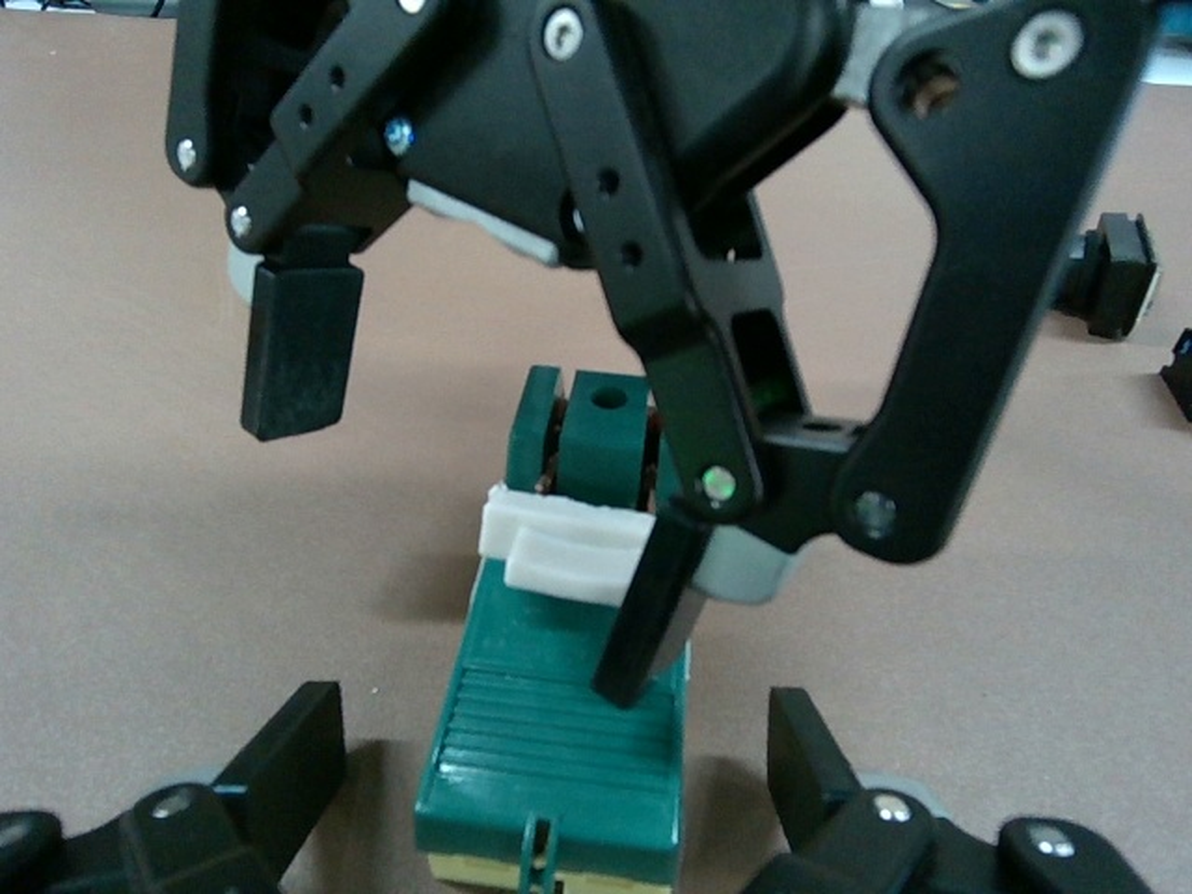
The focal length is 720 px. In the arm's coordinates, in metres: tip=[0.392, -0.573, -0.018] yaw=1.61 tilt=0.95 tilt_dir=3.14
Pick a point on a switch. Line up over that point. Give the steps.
Switch: at (561, 729)
Spot straight below the gripper: (556, 727)
Gap right in the image ≈ 0.001 m
Gap up in the image ≈ -0.022 m
Image right, in the arm's axes = (cos(yaw), sin(yaw)) = (cos(1.61), sin(1.61)) = (-0.039, 0.999)
Image up, in the arm's axes = (-sin(yaw), cos(yaw)) = (-0.999, -0.039)
Move = gap right · image right + gap up · image up = 0.001 · (-0.039, 0.999) + (-0.022) · (-0.999, -0.039) = (0.022, 0.002) m
New position = tip + move = (0.392, -0.573) + (0.022, 0.002) = (0.414, -0.571) m
Length of the move = √(0.022² + 0.002²) = 0.022 m
Lined up before the move (within 0.02 m)? 0.022 ≥ 0.02, so no
